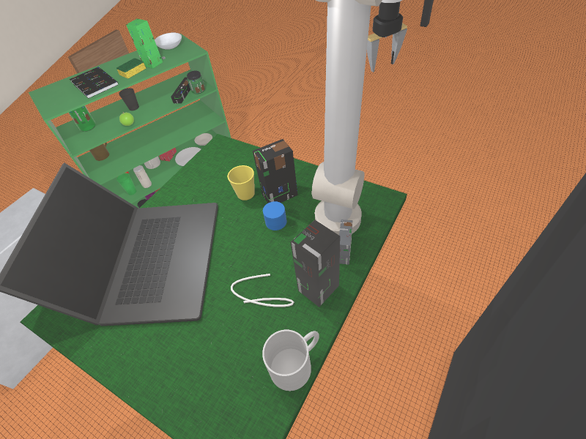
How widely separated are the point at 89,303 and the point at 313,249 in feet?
1.799

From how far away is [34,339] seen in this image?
1631 millimetres

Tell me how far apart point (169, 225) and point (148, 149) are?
1.141 meters

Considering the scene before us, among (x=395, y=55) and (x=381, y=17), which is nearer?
(x=381, y=17)

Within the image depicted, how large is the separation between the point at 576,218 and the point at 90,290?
1.047 metres

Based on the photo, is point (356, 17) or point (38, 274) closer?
point (356, 17)

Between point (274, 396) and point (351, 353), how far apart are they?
37.68 inches

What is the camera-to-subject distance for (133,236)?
0.997m

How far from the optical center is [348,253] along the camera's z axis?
2.810 ft

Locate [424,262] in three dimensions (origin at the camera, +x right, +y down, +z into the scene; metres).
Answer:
(0.672, 0.219, 1.852)

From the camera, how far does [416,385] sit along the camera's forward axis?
149.1 centimetres

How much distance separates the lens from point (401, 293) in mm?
1754

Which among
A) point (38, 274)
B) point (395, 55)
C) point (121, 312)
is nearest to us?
point (38, 274)

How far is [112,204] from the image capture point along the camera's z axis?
996mm

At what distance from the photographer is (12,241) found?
4.625 ft

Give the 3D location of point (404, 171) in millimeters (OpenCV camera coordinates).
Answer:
(701, -301, 2275)

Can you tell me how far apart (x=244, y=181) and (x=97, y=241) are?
0.420m

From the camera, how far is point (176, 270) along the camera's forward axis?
914mm

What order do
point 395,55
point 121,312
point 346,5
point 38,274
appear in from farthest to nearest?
point 395,55 > point 121,312 > point 38,274 > point 346,5

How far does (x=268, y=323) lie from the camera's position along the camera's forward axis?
816mm

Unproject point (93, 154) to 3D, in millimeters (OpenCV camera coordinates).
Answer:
(-1058, -348, 1920)

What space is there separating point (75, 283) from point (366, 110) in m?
2.366

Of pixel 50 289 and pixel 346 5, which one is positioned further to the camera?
pixel 50 289
